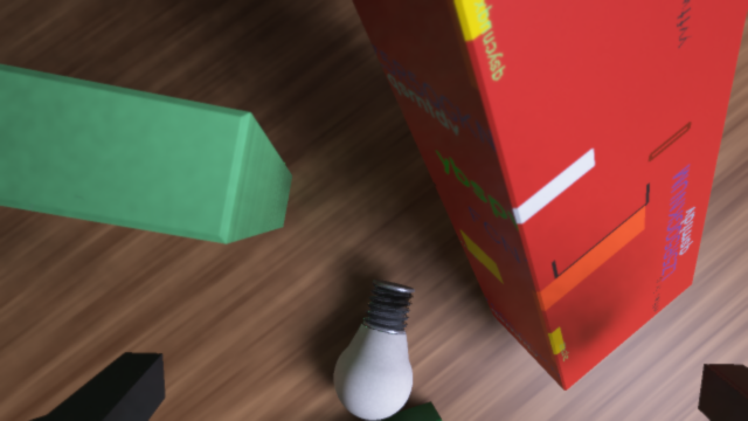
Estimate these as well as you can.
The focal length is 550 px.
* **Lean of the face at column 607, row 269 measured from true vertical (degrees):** 44 degrees
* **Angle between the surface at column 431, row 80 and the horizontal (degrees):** 90 degrees
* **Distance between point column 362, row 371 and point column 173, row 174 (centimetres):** 9.1 cm
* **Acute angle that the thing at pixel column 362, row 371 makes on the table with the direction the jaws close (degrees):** 78 degrees
